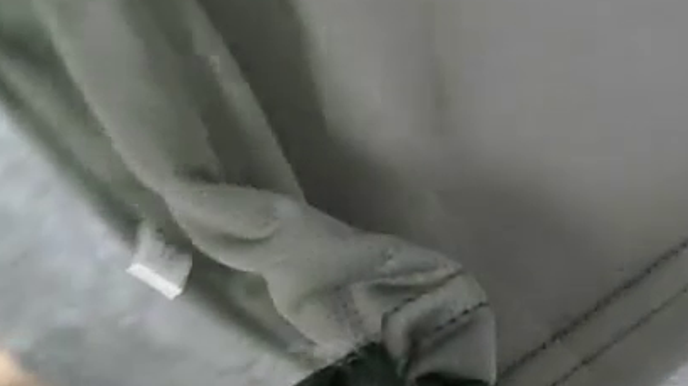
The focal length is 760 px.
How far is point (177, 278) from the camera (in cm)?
21.1
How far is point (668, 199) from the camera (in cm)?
17.6
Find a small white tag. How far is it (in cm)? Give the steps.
Pixel: (159, 265)
Edges: (135, 247), (186, 278)
Apparent size = √((186 − 135)² + (278 − 247)²) = 60 px
Actual size ≈ 1.6 cm
Depth = focal length × actual size / apparent size = 760 × 1.6 / 60 = 20.3 cm
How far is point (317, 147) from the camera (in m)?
0.176
